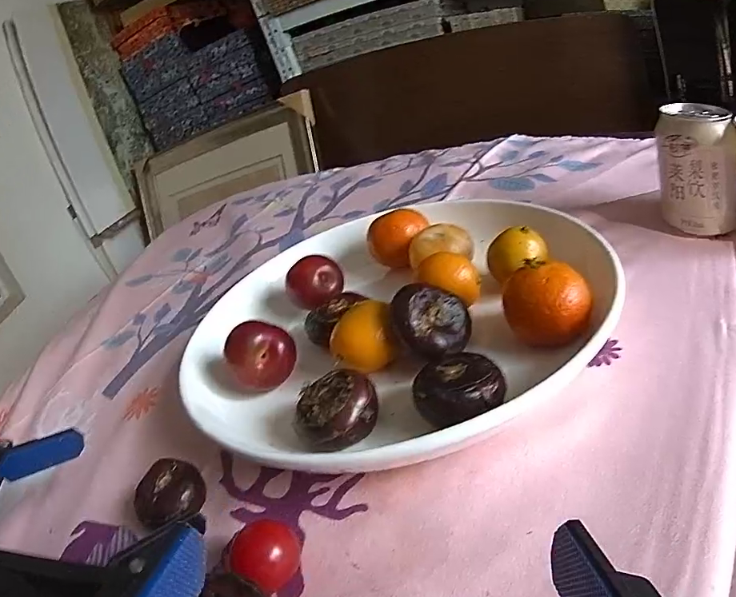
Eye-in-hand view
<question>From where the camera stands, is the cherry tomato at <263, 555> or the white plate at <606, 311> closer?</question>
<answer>the cherry tomato</answer>
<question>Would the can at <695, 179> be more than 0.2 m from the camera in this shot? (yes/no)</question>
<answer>yes</answer>
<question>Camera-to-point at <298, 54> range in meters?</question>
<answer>1.236 m</answer>
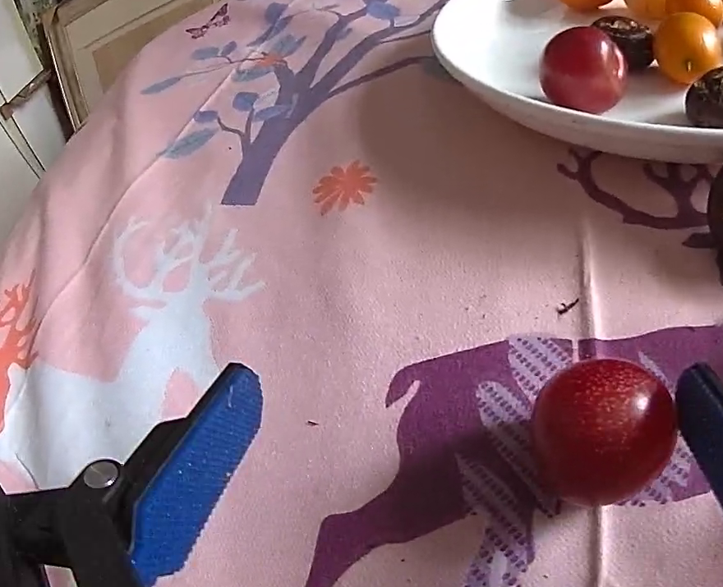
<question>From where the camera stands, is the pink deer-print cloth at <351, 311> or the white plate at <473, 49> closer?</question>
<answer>the pink deer-print cloth</answer>
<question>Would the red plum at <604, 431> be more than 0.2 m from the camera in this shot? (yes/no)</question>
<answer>no</answer>
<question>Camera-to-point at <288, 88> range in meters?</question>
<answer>0.328 m</answer>
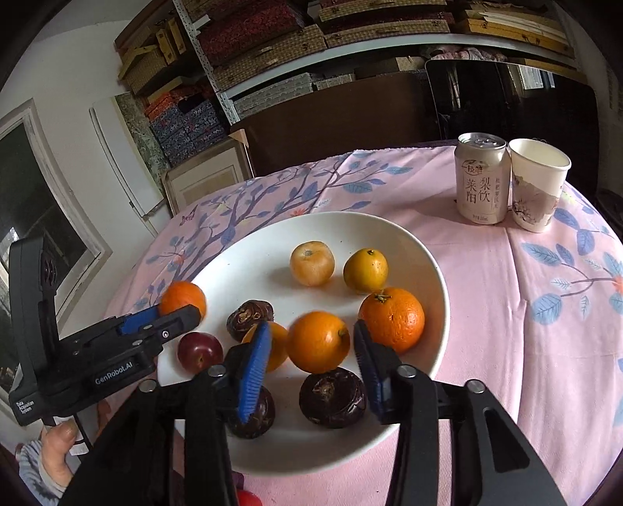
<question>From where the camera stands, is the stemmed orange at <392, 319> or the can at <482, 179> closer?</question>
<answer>the stemmed orange</answer>
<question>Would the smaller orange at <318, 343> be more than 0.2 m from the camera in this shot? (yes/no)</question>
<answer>no</answer>
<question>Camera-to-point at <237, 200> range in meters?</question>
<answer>0.471 m</answer>
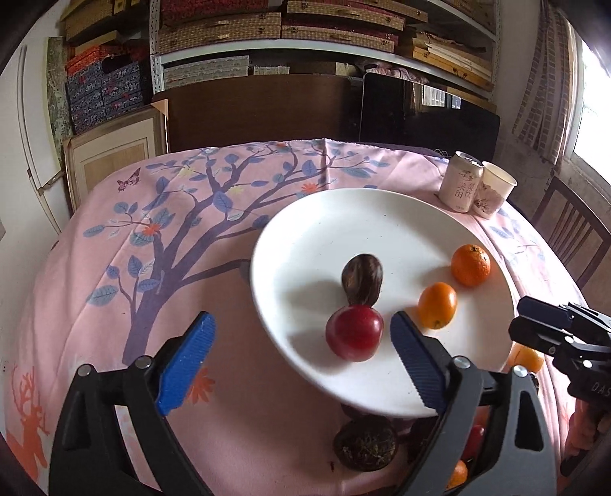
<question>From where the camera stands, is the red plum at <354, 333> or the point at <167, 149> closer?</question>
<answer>the red plum at <354, 333></answer>
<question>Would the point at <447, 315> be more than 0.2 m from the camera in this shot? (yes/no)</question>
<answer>no</answer>
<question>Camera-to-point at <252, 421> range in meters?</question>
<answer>0.126 m</answer>
